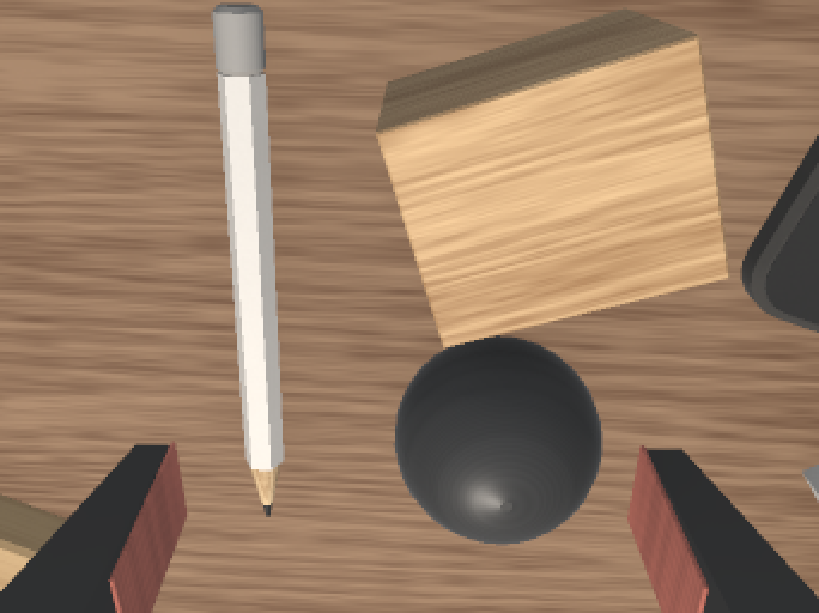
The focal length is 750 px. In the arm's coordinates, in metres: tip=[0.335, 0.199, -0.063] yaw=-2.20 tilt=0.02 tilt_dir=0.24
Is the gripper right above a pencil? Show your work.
Pencil: pixel (250, 233)
Going straight down, the gripper lands at: (406, 444)
Error right in the image ≈ -0.030 m
Error up in the image ≈ 0.034 m
Image right, in the arm's axes = (cos(yaw), sin(yaw)) = (cos(-2.20), sin(-2.20)) = (-0.589, -0.808)
Image up, in the arm's axes = (-sin(yaw), cos(yaw)) = (0.808, -0.589)
Move = error right * image right + error up * image up = -0.030 * (-0.589, -0.808) + 0.034 * (0.808, -0.589) = (0.045, 0.004) m
New position = tip + move = (0.335, 0.199) + (0.045, 0.004) = (0.380, 0.203) m
Distance to move = sqrt(0.045^2 + 0.004^2) = 0.045 m
Lined up (within 0.02 m)? 0.045 >= 0.02, so no
